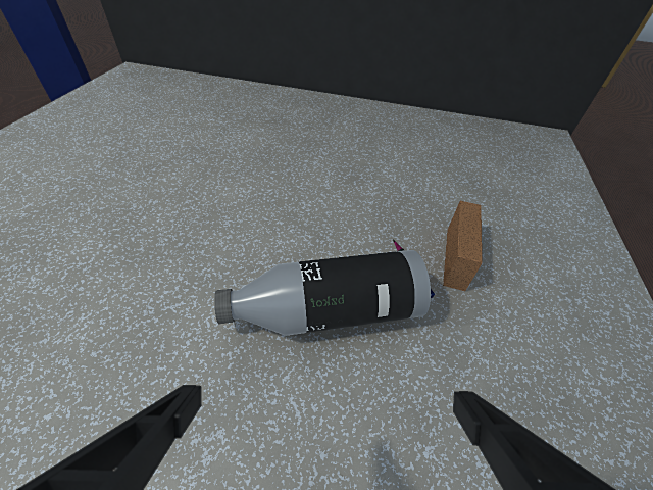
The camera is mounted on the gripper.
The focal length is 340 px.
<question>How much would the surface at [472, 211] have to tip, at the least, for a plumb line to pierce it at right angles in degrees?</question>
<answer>0°</answer>
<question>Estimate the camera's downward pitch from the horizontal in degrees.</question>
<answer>47°</answer>
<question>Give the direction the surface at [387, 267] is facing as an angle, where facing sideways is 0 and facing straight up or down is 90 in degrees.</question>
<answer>86°</answer>
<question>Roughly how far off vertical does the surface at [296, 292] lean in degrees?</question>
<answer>63°</answer>
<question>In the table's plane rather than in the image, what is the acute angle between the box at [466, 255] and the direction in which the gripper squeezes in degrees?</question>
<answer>74°</answer>
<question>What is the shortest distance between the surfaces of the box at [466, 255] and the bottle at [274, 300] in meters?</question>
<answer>0.046 metres</answer>
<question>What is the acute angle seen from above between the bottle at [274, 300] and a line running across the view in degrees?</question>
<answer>10°</answer>
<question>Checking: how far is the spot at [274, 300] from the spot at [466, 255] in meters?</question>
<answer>0.194 metres</answer>
